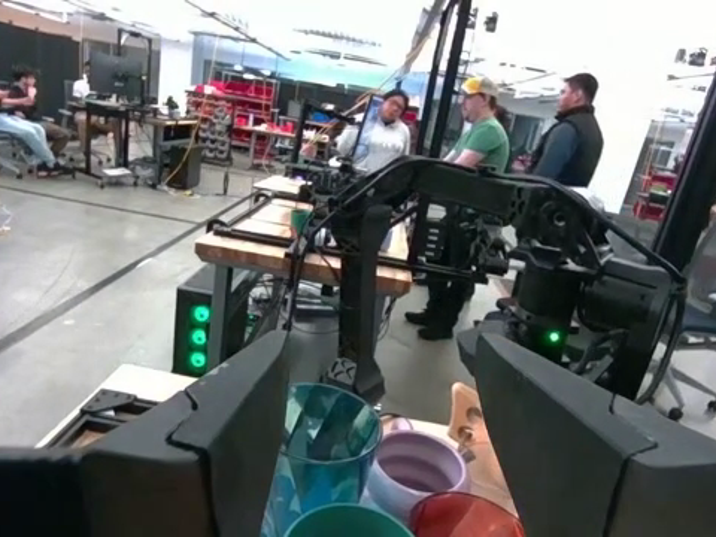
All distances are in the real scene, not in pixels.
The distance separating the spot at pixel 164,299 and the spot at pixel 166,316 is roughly 0.256m.
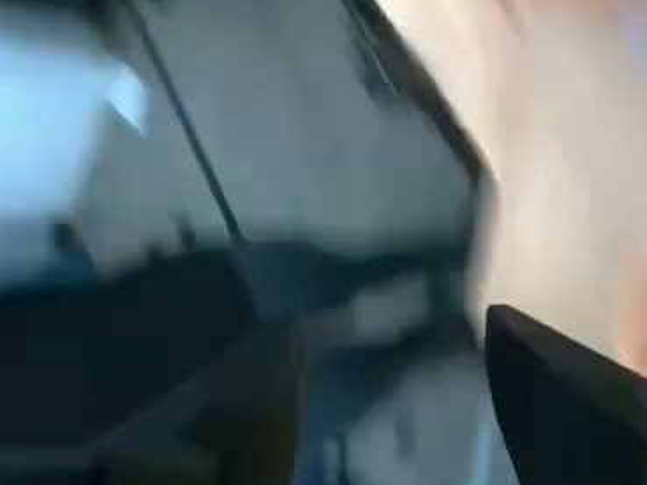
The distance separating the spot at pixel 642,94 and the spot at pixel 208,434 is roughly 0.386m.
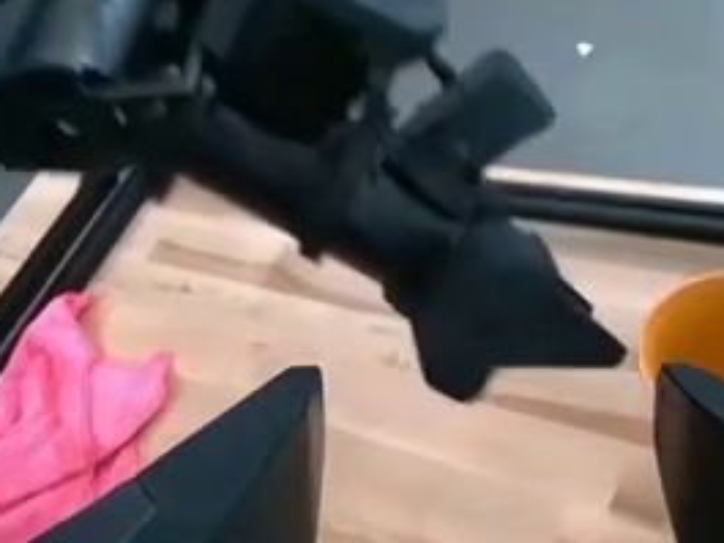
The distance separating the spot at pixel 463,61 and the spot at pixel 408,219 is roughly 1.898m.
